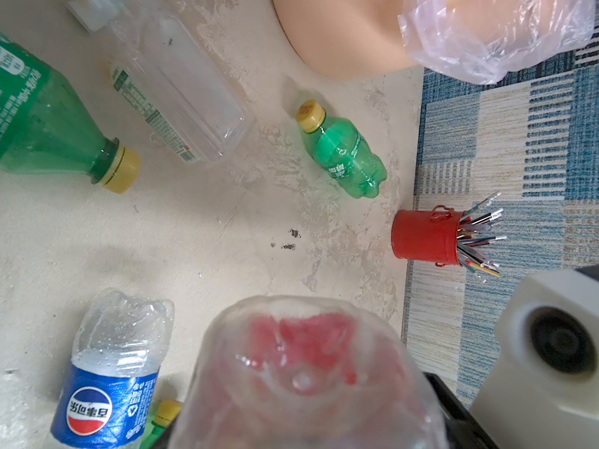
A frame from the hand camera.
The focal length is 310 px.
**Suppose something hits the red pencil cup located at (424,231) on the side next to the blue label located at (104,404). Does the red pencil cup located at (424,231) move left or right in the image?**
Right.

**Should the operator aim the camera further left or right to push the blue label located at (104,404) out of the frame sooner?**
Right.

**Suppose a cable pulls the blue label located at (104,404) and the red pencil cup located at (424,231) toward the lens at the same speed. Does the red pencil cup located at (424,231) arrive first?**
No.

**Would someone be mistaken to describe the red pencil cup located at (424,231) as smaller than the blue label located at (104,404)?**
Yes.

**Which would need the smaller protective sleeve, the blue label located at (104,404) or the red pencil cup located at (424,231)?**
The blue label.

